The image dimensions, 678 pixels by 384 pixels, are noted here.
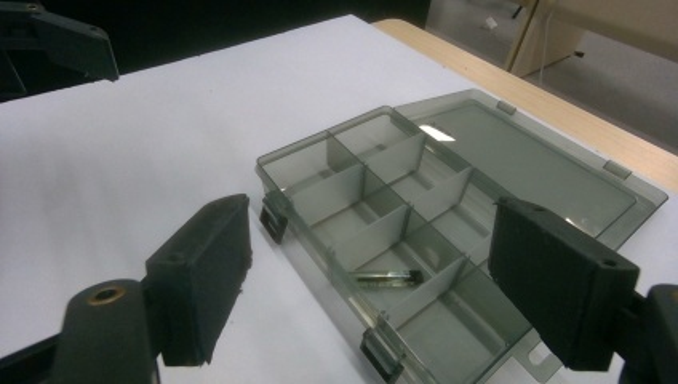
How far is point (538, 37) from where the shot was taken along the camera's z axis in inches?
58.94

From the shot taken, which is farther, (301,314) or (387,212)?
(387,212)

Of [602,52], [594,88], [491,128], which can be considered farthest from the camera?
[602,52]

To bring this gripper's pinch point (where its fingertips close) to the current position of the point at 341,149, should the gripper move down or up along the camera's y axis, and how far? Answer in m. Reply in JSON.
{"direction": "up", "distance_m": 0.040}

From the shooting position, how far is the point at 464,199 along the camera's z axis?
0.909 ft

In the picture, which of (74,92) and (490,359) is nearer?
(490,359)

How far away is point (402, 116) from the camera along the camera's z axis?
29.6 cm

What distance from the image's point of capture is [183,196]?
285mm

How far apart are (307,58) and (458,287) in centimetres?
34.4

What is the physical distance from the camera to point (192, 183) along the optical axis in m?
0.30

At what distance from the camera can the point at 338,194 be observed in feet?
0.85

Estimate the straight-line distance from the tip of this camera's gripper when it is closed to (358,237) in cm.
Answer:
10.5

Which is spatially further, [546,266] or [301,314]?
[301,314]

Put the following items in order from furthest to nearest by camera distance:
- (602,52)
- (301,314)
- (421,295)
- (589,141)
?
(602,52), (589,141), (301,314), (421,295)

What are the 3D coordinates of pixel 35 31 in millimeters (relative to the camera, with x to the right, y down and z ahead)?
(-152, -81, 174)

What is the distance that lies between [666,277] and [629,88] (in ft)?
6.17

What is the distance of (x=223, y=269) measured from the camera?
65 millimetres

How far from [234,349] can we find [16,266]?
0.555 ft

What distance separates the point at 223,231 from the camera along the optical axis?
66 millimetres

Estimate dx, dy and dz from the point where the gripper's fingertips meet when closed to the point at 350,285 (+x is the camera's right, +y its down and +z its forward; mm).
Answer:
(-2, 45, 79)

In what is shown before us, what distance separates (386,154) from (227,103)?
20.3cm

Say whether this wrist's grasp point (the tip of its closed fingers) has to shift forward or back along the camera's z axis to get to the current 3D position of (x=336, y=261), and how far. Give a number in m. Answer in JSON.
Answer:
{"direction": "forward", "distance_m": 0.086}

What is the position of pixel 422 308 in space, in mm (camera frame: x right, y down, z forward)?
(53, 73, 218)

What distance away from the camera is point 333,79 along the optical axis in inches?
16.34

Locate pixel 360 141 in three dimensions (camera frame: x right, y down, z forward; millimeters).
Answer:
(20, -45, 310)

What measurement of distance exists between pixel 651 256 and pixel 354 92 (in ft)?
1.00

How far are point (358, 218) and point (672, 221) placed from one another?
0.830 ft
